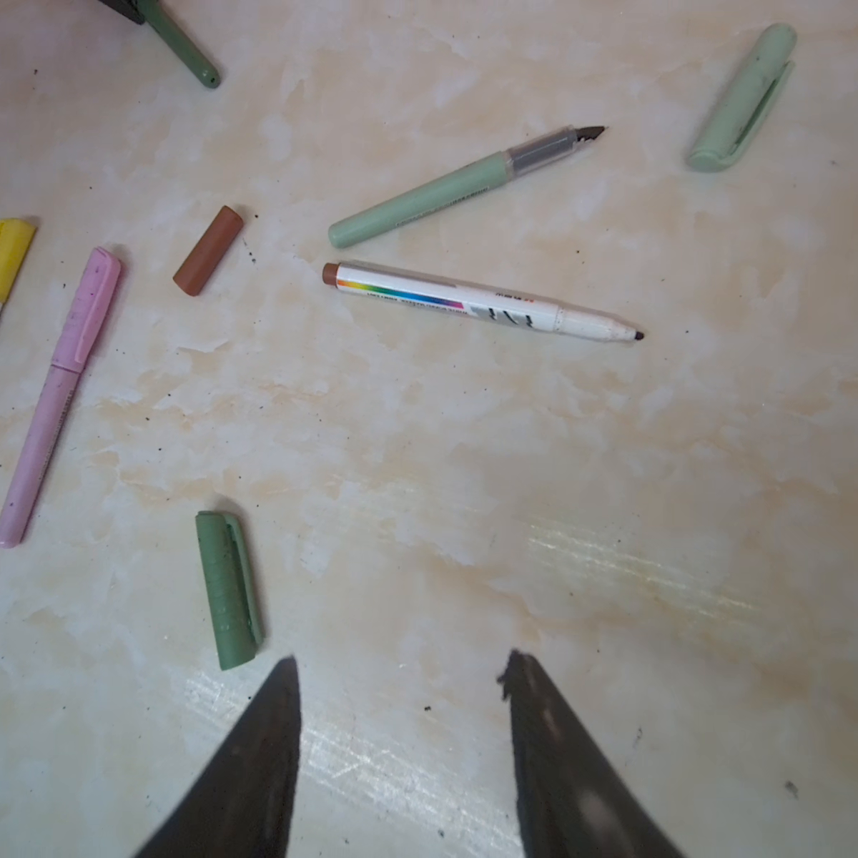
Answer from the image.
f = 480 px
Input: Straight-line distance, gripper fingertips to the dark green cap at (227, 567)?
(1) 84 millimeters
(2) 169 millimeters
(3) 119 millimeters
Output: (3) 119 millimeters
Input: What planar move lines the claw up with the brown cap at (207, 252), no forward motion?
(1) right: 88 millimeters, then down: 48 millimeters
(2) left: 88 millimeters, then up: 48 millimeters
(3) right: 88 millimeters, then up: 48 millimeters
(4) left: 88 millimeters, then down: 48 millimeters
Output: (2) left: 88 millimeters, then up: 48 millimeters
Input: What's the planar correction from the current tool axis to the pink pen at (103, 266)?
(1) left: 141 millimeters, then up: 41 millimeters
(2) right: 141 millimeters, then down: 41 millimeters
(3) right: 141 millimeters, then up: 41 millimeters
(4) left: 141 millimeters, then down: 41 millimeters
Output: (1) left: 141 millimeters, then up: 41 millimeters
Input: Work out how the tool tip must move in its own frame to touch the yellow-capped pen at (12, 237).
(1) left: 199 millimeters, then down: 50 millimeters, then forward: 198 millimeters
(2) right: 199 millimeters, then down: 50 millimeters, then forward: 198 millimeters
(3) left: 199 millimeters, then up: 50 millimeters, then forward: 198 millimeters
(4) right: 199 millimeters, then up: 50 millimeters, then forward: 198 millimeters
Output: (3) left: 199 millimeters, then up: 50 millimeters, then forward: 198 millimeters
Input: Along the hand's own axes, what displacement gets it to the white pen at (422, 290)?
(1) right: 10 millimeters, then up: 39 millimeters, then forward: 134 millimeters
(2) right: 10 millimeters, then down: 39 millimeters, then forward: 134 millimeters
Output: (1) right: 10 millimeters, then up: 39 millimeters, then forward: 134 millimeters
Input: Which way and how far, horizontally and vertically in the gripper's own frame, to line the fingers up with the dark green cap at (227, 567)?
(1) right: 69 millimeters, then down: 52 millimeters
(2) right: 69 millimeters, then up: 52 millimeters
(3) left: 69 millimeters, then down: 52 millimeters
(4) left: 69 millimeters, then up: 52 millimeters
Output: (3) left: 69 millimeters, then down: 52 millimeters
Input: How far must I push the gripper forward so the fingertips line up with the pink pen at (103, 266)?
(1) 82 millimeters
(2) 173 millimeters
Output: (2) 173 millimeters
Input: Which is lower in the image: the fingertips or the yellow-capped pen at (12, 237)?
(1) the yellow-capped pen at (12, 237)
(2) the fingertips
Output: (2) the fingertips
